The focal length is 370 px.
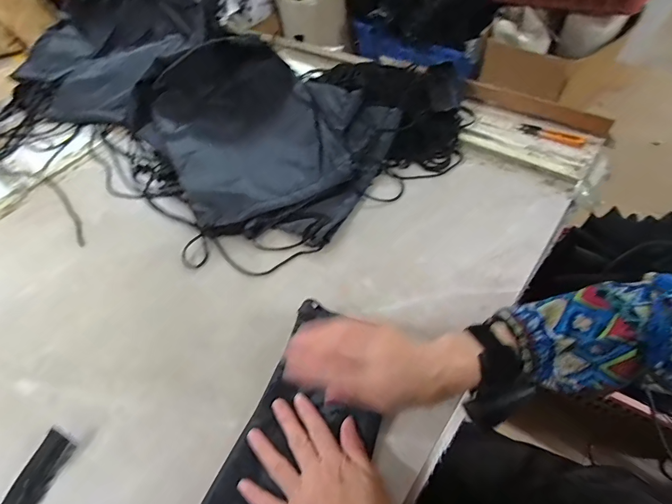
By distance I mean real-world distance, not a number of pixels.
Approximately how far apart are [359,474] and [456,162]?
47.8 cm

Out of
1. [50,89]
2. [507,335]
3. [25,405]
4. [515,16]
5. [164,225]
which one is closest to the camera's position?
[507,335]

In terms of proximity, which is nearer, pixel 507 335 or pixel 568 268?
pixel 507 335

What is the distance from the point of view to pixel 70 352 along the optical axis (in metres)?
0.47

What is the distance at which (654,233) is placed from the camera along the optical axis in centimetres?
70.6

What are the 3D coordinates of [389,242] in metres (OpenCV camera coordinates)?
(0.075, -0.013, 0.520)

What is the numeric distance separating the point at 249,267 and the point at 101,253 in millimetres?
242

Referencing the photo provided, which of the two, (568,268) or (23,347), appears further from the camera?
(568,268)

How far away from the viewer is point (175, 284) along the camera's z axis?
51.5 centimetres

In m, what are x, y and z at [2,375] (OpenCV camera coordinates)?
(-0.416, 0.153, 0.459)

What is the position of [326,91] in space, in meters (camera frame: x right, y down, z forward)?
(-0.017, -0.286, 0.658)

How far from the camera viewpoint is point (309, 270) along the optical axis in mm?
504

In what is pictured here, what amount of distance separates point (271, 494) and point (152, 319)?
0.885 ft

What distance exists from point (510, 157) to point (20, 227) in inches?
31.62

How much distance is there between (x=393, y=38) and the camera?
60.96 inches

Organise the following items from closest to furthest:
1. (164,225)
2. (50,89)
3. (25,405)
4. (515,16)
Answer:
(25,405) < (164,225) < (50,89) < (515,16)

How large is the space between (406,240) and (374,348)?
0.21 m

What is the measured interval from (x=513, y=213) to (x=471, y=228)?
6.5cm

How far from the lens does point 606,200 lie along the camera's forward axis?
1.62 meters

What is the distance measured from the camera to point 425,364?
1.137 ft

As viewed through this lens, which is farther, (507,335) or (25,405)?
(25,405)

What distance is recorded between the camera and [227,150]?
59.9cm

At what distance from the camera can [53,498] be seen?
0.38 meters
